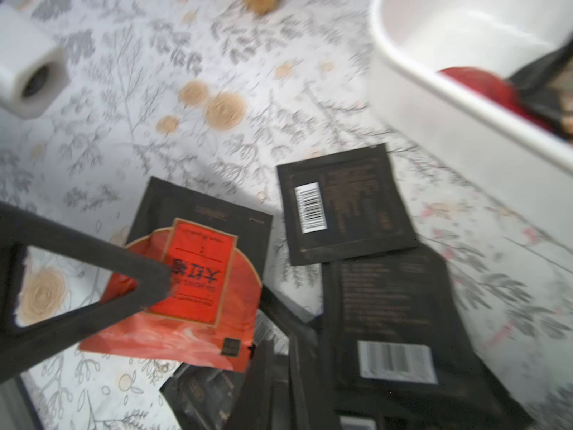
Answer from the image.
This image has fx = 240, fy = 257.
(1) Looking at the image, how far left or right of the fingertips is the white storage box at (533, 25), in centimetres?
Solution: 20.2 cm right
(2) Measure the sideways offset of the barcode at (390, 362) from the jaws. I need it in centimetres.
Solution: 5.6 cm right
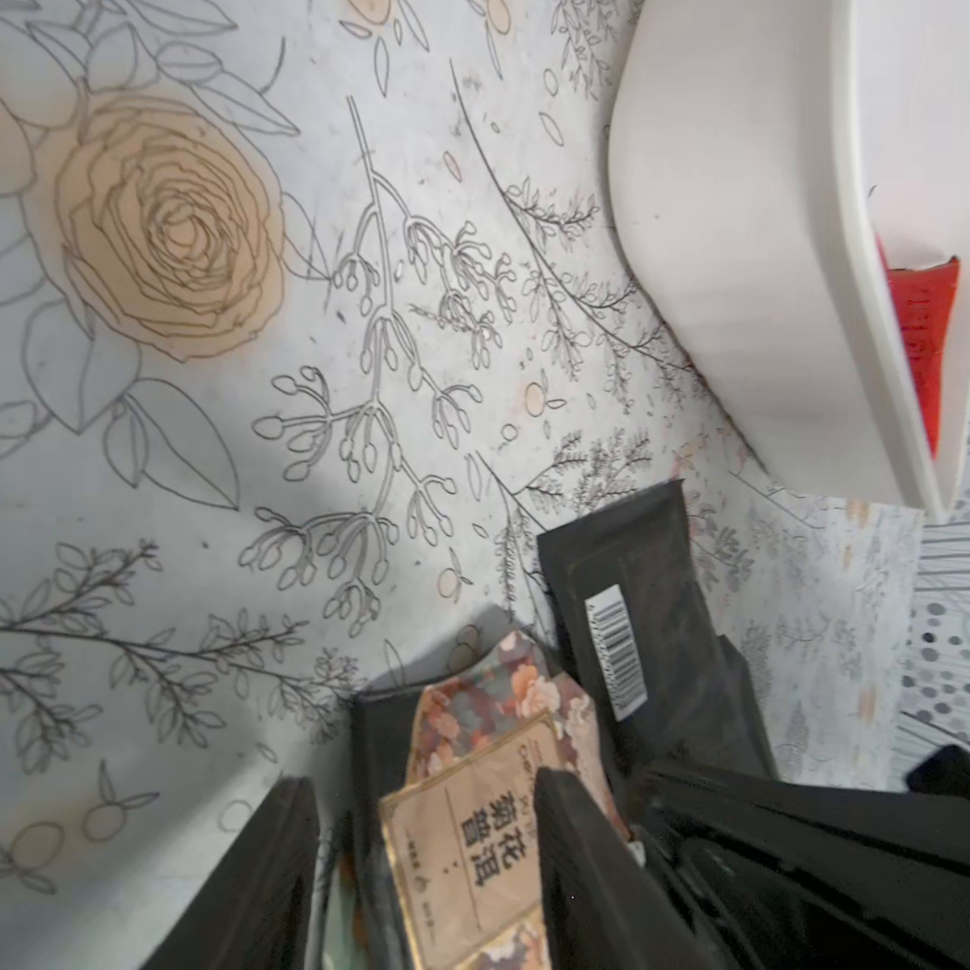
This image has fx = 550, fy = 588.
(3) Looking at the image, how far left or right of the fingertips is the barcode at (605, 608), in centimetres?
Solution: 5.8 cm right
